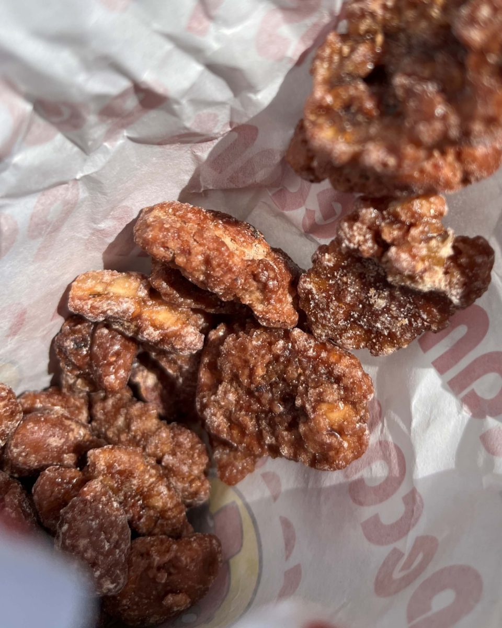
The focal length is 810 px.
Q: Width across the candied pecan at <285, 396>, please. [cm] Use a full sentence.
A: The real width of the candied pecan at <285, 396> is roughly 2.2 cm.
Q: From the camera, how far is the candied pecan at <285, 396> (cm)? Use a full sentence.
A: Judging by eye, the candied pecan at <285, 396> is 13.9 cm from the camera.
